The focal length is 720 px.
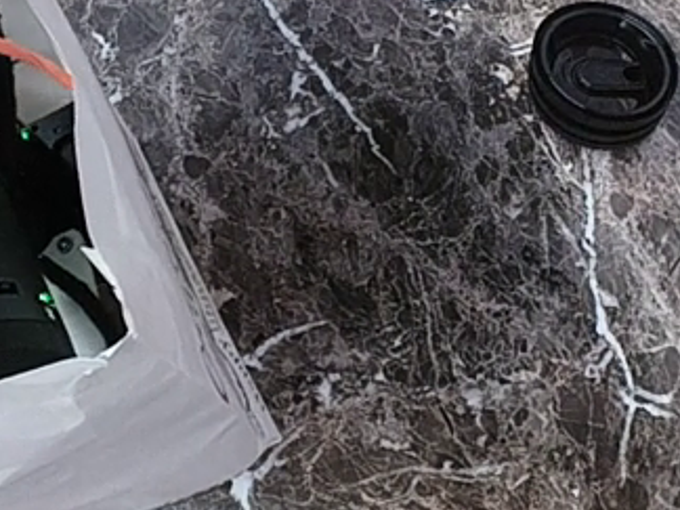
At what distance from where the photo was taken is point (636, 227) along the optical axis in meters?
0.403

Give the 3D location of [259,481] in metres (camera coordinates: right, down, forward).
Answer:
(-0.042, 0.121, 0.370)

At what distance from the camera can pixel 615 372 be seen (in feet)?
1.242

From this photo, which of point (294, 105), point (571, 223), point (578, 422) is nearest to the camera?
point (578, 422)

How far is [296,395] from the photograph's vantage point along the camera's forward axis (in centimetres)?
38.4

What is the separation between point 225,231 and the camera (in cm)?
41.4

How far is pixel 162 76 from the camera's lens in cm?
45.1

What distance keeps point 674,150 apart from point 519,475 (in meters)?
0.222

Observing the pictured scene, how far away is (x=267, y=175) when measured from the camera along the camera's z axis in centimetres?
42.4

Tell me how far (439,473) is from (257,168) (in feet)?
0.671

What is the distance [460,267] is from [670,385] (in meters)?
0.139

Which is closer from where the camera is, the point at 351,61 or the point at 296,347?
the point at 296,347

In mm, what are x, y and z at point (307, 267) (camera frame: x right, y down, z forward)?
(-18, 7, 406)

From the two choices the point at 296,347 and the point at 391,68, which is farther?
the point at 391,68

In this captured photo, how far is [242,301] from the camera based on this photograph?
1.318 ft

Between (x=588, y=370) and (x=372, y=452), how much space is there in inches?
5.00

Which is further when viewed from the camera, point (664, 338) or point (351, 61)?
point (351, 61)

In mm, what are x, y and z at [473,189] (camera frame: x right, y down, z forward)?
(78, -38, 415)

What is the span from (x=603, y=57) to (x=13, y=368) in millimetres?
384

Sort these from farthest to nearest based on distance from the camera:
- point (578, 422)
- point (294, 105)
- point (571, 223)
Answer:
point (294, 105) → point (571, 223) → point (578, 422)

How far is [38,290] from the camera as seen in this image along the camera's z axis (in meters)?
0.153

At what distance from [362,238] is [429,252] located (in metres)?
0.039

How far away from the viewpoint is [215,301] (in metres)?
0.402
